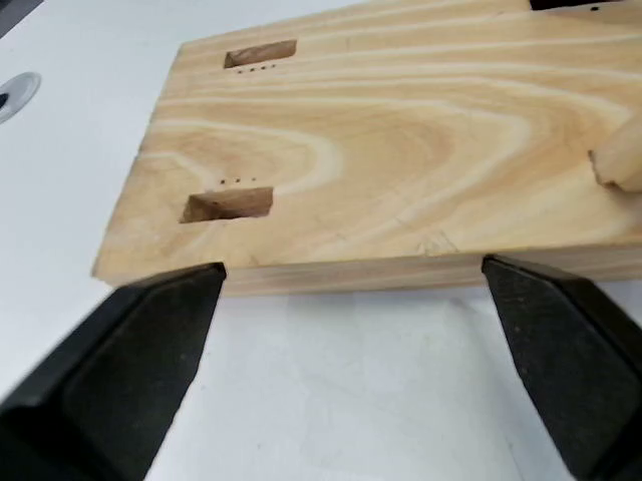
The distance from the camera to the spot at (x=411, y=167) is 10 centimeters.
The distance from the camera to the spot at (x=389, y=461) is 10 centimeters.
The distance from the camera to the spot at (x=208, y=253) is 11 centimeters.
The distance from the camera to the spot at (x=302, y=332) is 13 centimeters.
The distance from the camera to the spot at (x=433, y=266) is 11 centimeters.
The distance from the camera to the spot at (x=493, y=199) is 10 centimeters.
